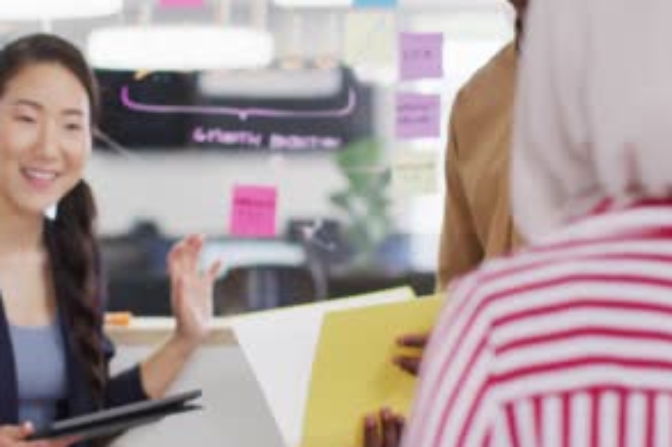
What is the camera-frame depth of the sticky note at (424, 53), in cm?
350.4
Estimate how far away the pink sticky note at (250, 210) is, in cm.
355.1
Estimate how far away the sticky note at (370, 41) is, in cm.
353.3
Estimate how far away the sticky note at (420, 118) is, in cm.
349.2
